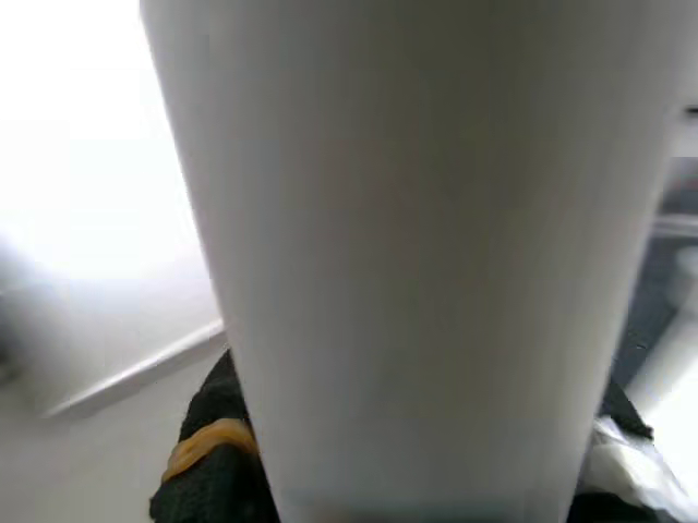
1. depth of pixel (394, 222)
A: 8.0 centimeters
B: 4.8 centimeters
B
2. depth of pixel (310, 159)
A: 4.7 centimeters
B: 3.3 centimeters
A
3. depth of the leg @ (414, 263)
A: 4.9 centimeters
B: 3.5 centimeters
A
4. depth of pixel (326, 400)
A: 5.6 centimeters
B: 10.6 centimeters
A
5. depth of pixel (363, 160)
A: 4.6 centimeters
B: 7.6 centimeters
A
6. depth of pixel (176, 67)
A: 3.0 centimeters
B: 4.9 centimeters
B
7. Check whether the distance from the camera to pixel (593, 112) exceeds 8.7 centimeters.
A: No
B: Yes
A
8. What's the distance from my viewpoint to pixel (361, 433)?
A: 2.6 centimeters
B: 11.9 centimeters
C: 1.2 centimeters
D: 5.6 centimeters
D
